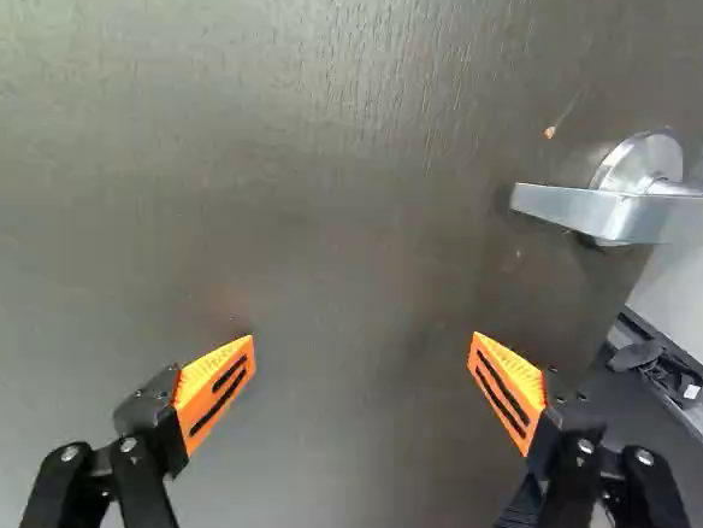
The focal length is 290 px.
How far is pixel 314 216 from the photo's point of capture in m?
0.174

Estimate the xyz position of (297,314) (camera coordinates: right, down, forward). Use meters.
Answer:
(-0.037, 0.034, 0.195)

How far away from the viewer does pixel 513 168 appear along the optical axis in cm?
18.6

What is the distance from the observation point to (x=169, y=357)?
18.8 cm

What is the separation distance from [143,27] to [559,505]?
23.5 cm

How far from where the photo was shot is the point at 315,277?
0.620 ft

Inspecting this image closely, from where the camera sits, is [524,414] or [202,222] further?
[202,222]

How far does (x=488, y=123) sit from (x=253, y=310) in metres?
0.186

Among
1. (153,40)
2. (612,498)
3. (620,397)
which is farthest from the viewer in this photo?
(620,397)

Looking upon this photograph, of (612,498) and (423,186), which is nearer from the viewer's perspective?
(612,498)

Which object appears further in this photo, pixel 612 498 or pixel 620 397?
pixel 620 397

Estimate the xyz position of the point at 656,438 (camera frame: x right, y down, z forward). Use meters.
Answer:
(0.595, 0.339, 0.516)

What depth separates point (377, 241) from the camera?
18.7cm

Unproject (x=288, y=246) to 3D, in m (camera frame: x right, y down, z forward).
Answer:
(-0.039, -0.010, 0.178)

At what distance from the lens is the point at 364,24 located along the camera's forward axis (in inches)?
5.49

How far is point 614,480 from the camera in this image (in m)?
0.095

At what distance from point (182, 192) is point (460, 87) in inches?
6.42

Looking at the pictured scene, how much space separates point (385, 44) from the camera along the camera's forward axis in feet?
0.487

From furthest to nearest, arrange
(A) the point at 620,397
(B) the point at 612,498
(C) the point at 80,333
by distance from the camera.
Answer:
(A) the point at 620,397
(C) the point at 80,333
(B) the point at 612,498

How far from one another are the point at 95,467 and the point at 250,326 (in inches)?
3.98

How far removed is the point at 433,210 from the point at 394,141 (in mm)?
49

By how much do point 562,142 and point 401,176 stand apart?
0.110m

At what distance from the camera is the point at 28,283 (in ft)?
0.515
